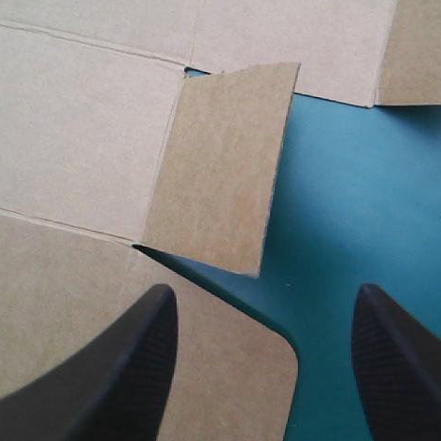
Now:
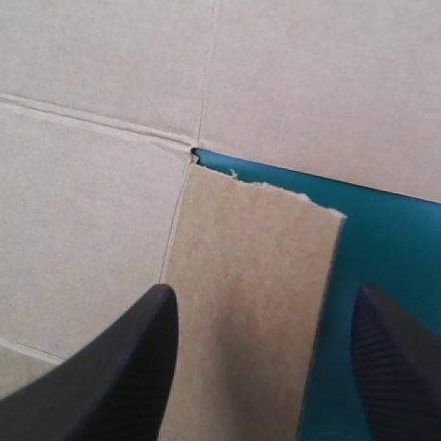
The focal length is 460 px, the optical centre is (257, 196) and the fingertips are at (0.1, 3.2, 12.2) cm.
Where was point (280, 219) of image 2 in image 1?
[259, 79]
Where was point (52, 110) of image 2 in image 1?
[76, 39]
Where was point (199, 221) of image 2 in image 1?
[193, 109]
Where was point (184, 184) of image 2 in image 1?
[179, 93]
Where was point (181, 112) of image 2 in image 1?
[179, 42]
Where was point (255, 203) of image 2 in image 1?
[240, 78]
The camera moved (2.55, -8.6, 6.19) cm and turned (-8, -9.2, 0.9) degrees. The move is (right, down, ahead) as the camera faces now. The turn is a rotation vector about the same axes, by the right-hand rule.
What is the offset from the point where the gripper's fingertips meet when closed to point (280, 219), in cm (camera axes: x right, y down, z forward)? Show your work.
Same point in image 1: (259, 79)
Lens distortion: small
With the camera's turn undone = (259, 79) rotated by (8, 9.2, -0.9) degrees = (333, 5)
Disparity in y = 5 - 219 = -214 px
Pixels from centre = 5 - 196 = -191 px
Depth = (focal length * move down - pixels from centre * move ahead) / disparity = (460 * (-8.6) - (-191) * 6.19) / (-214) = (-3956 - (-1182.29)) / (-214) = -2773.71 / (-214) = 13.0 cm
Right of the camera = (x - centre x) * depth / focal length = (280 - 257) * 13.0 / 460 = 0.7 cm
Down from the camera = (y - centre y) * depth / focal length = (219 - 196) * 13.0 / 460 = 0.7 cm
Offset = (right, down, depth) - fingertips = (0.7, 0.7, 13.0) - (0.1, 3.2, 12.2) = (0.6, -2.5, 0.8) cm
Between the fingers? no
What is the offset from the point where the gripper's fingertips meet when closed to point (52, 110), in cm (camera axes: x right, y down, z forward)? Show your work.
Same point in image 1: (76, 39)
Lens distortion: small
With the camera's turn undone = (76, 39) rotated by (8, 9.2, -0.9) degrees = (146, -24)
Disparity in y = -24 - 110 = -134 px
Pixels from centre = -24 - 196 = -220 px
Depth = (focal length * move down - pixels from centre * move ahead) / disparity = (460 * (-8.6) - (-220) * 6.19) / (-134) = (-3956 - (-1361.8)) / (-134) = -2594.2 / (-134) = 19.4 cm
Right of the camera = (x - centre x) * depth / focal length = (52 - 257) * 19.4 / 460 = -8.6 cm
Down from the camera = (y - centre y) * depth / focal length = (110 - 196) * 19.4 / 460 = -3.6 cm
Offset = (right, down, depth) - fingertips = (-8.6, -3.6, 19.4) - (0.1, 3.2, 12.2) = (-8.7, -6.8, 7.2) cm
Between the fingers? no
